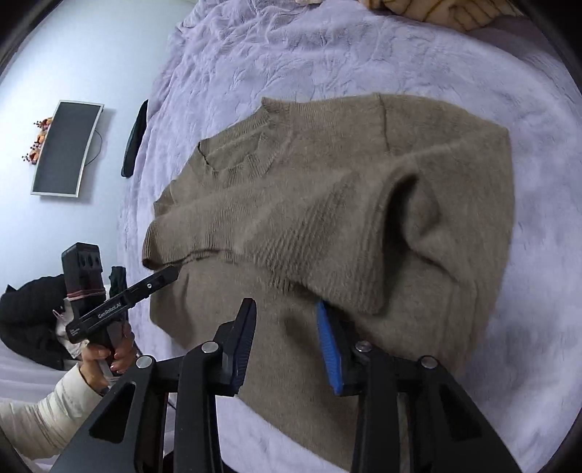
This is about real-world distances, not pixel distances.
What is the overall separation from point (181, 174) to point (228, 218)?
18.0 cm

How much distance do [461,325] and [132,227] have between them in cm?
73.2

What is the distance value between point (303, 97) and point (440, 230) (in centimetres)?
15.7

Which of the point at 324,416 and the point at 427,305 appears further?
the point at 324,416

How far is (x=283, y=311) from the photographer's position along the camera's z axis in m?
0.153

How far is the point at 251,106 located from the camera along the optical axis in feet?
0.683

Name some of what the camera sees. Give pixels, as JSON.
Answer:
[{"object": "lilac plush blanket", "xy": [363, 54]}, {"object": "pale blue-white wall", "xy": [91, 43]}]

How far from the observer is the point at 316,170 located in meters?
0.150

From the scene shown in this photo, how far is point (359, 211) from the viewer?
0.107 metres

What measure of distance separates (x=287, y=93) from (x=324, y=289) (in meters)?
0.181

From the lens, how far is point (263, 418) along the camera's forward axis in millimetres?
163

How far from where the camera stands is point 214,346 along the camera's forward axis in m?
0.077

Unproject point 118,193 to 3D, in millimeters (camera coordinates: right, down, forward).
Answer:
(-1216, -394, 1257)

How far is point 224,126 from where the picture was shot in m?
0.239

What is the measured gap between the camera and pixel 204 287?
0.216 m

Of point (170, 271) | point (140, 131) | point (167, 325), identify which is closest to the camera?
point (170, 271)

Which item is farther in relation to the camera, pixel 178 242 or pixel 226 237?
pixel 178 242

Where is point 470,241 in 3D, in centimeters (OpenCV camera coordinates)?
(9.0, -0.3, 8.1)
